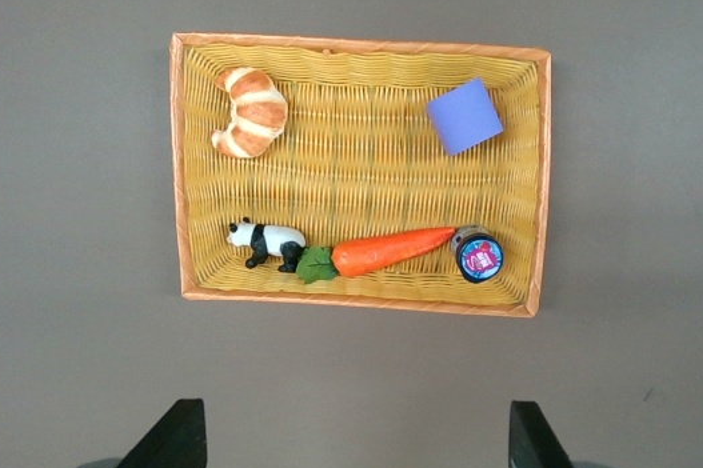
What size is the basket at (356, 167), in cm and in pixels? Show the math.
Actual span ≈ 39.8 cm
Opposite edges: (173, 165), (546, 182)
Apparent span = √((546 − 173)² + (182 − 165)²) = 373 px
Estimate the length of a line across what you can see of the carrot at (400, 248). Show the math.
Actual span ≈ 13.6 cm
Opposite edges: (332, 262), (449, 239)
Apparent span = √((449 − 332)² + (262 − 239)²) = 119 px
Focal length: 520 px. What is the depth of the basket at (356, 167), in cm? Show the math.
Distance from the camera = focal length × actual span / apparent span = 520 × 39.8 / 373 = 55.5 cm
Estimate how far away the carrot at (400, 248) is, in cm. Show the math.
Distance from the camera = focal length × actual span / apparent span = 520 × 13.6 / 119 = 59.4 cm
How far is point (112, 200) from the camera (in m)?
0.621
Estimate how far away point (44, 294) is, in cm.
63.9
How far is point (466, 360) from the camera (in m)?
0.641
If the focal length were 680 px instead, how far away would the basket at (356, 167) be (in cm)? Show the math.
Distance from the camera = focal length × actual span / apparent span = 680 × 39.8 / 373 = 72.6 cm
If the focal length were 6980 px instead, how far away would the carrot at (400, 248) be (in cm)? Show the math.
Distance from the camera = focal length × actual span / apparent span = 6980 × 13.6 / 119 = 797.7 cm
